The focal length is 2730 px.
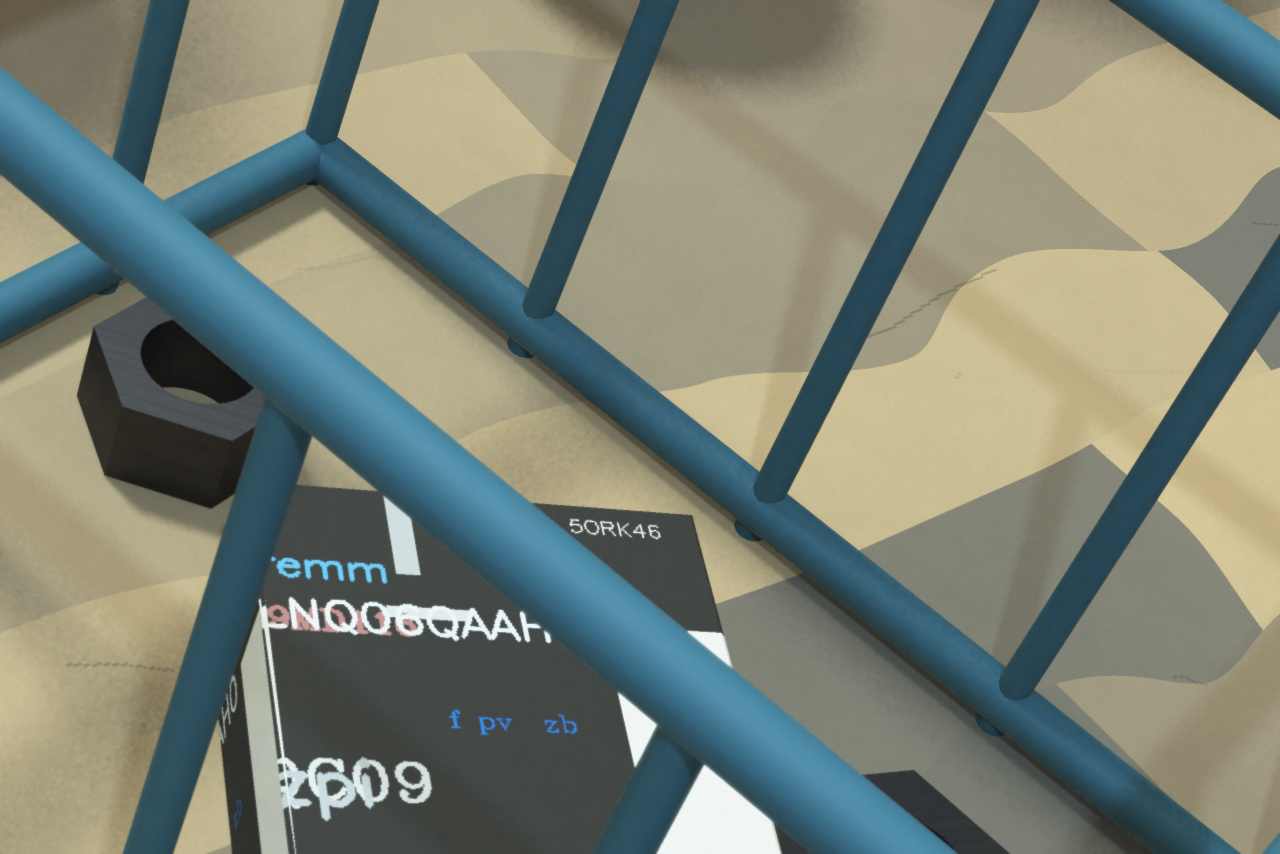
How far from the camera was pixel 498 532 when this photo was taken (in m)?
0.276

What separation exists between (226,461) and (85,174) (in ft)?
0.523

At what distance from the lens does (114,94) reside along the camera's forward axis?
1.719 ft

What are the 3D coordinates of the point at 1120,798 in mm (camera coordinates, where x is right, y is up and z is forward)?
(82, -63, 464)

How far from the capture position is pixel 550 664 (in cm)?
41.5

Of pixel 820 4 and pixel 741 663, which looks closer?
pixel 741 663

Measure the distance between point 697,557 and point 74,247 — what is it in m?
0.125

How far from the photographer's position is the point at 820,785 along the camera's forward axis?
26.5cm

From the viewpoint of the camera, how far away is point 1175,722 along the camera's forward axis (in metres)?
0.494

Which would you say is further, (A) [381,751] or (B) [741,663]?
(B) [741,663]

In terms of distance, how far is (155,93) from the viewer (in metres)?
0.454

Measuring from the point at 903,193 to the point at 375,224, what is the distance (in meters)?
0.118

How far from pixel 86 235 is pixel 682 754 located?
0.085 m

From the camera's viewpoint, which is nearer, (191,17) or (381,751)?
(381,751)

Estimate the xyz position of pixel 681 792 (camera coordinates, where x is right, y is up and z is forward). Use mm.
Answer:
(4, -37, 279)

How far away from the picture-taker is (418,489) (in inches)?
10.99

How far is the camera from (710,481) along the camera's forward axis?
49.0cm
